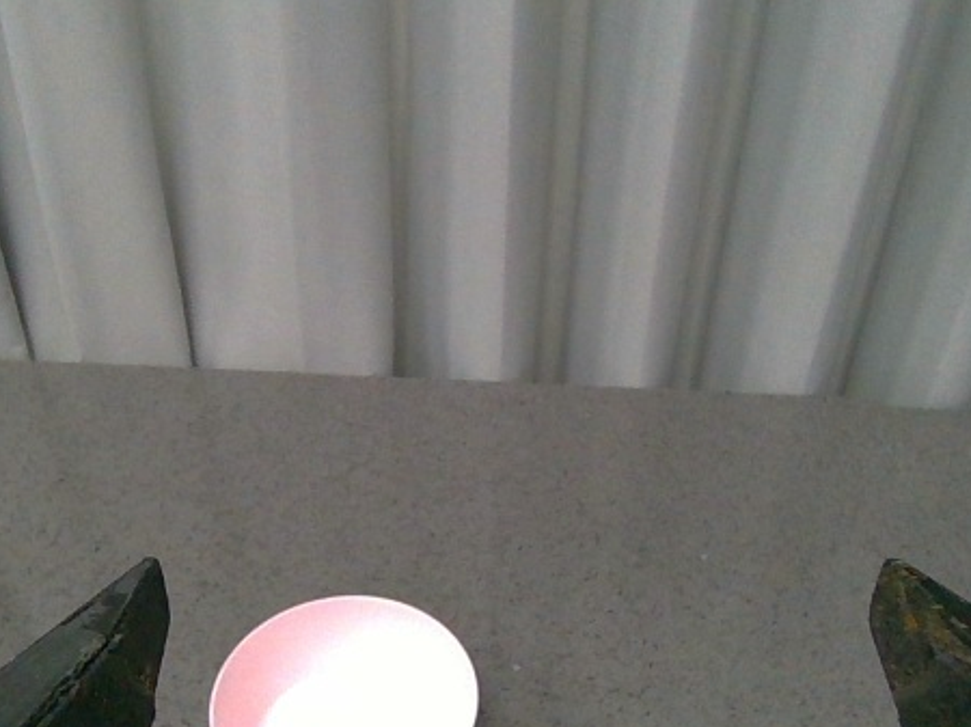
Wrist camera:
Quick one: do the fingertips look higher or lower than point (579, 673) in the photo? higher
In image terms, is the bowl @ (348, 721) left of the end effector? yes
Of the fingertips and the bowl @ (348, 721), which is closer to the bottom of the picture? the bowl @ (348, 721)
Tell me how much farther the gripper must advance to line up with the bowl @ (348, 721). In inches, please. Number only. 8.3
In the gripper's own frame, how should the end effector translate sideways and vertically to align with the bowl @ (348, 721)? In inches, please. 2.0 to the left; 11.4 down
